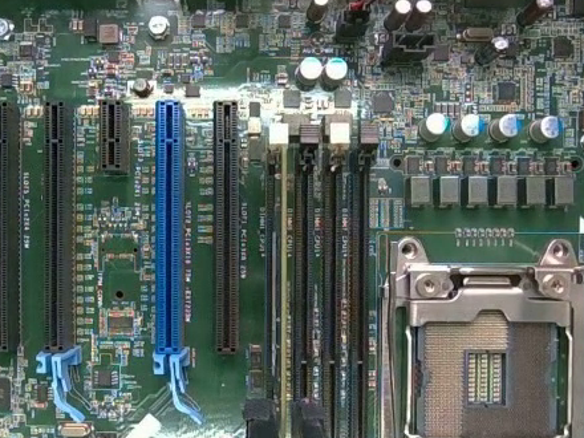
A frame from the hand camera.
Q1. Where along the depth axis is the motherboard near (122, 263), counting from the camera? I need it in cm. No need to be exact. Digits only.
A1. 19

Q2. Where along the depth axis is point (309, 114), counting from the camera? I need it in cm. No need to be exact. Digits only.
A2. 20

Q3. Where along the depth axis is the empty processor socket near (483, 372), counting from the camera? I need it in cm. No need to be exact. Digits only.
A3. 20

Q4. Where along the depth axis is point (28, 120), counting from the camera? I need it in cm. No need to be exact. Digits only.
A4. 19

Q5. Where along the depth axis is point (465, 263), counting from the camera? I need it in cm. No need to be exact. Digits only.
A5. 20

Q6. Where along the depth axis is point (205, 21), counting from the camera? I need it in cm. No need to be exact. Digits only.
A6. 20

